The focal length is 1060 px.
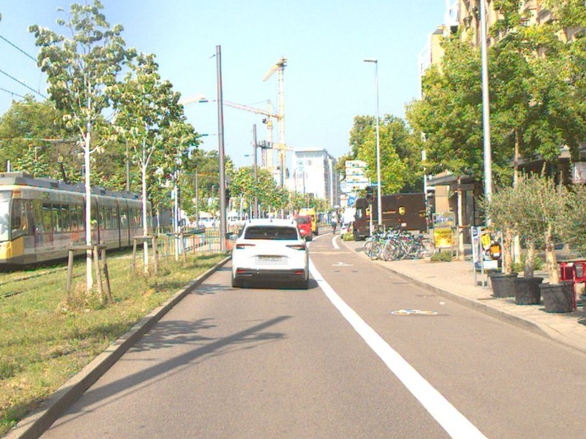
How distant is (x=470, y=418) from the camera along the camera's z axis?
8507 millimetres

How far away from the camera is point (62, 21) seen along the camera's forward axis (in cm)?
1880

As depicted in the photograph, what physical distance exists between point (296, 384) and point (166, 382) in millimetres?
1261

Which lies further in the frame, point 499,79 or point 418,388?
point 499,79

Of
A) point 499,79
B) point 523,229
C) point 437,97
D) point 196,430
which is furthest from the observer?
point 437,97

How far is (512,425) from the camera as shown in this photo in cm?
823

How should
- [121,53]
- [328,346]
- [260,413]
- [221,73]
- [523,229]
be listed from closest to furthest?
1. [260,413]
2. [328,346]
3. [523,229]
4. [121,53]
5. [221,73]

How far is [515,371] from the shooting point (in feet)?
36.4

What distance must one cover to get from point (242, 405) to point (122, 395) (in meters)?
1.23

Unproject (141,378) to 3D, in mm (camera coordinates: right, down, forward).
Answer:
(-1501, 1509, 10504)

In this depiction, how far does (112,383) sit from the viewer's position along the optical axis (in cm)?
1014

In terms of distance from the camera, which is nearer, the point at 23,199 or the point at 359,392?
the point at 359,392

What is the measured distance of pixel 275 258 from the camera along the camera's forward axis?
24063 mm

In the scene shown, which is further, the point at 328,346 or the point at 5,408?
the point at 328,346

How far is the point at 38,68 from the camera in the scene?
18.6 meters

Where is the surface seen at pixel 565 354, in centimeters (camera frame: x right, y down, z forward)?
(323, 152, 1264)

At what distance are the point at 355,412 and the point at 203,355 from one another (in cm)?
398

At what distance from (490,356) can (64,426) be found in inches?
234

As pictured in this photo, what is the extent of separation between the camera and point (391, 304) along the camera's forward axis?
20.4m

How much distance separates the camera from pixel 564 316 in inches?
621

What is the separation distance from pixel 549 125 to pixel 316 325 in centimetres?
1391

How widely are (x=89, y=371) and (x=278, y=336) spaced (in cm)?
475

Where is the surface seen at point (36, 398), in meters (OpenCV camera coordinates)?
(-2.09, 1.39, 8.60)
